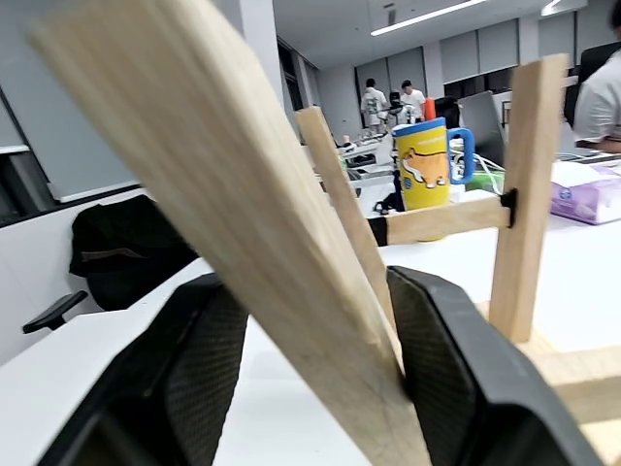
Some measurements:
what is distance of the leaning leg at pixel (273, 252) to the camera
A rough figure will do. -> 58 millimetres.
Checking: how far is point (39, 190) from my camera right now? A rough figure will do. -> 1547 millimetres.
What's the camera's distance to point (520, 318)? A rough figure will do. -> 218 millimetres.
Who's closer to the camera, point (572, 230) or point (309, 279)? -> Point (309, 279).
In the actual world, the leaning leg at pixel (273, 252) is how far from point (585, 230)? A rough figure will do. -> 580 millimetres.
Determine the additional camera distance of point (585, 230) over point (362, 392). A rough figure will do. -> 376 millimetres.
